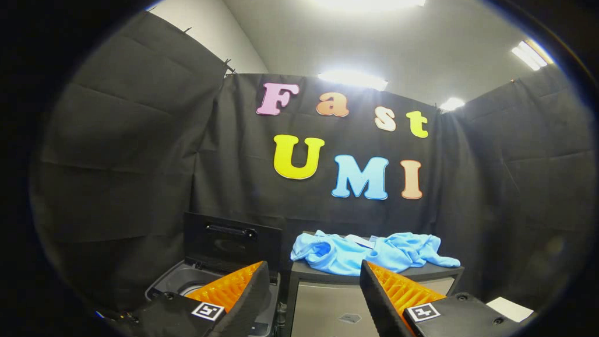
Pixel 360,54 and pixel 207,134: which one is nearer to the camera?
Pixel 207,134

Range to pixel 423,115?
About 1.28 m

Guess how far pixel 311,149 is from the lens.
About 1.25 m

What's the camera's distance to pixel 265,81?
About 1.35 m

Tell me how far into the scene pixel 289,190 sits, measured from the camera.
About 1.18 m

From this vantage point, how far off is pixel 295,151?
About 1.25 m

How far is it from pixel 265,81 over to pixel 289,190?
About 0.99 m

